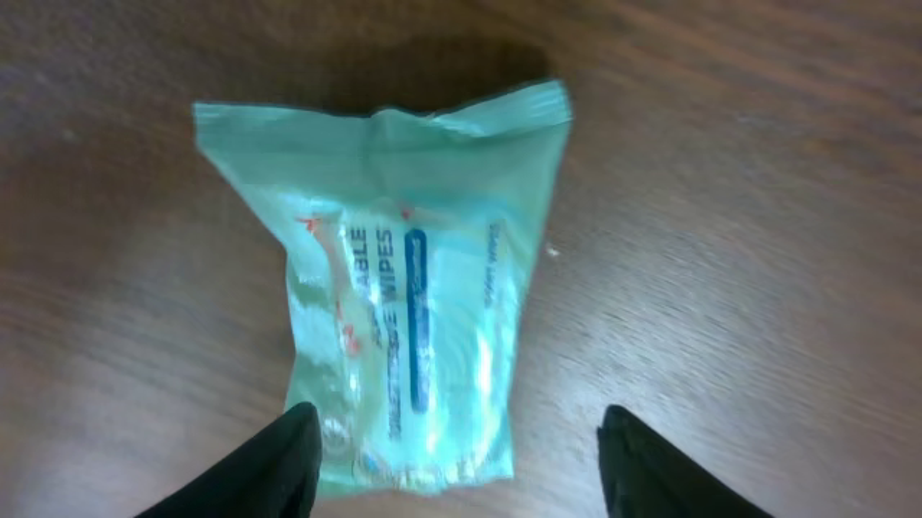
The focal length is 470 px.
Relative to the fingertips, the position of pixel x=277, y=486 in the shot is lower.
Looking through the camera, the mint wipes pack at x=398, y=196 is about 10.1 centimetres away.
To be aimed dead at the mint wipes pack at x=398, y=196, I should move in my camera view up.
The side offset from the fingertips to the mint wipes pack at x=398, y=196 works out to 1.3 centimetres left.
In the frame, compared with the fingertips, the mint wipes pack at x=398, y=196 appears higher.
